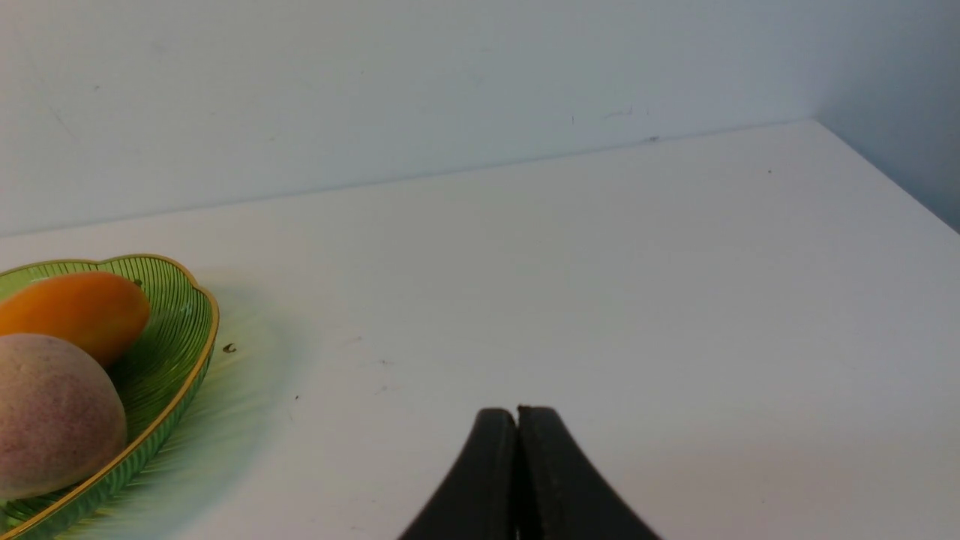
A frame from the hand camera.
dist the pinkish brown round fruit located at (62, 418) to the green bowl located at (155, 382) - 8.0 centimetres
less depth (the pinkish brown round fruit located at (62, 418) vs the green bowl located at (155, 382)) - the pinkish brown round fruit
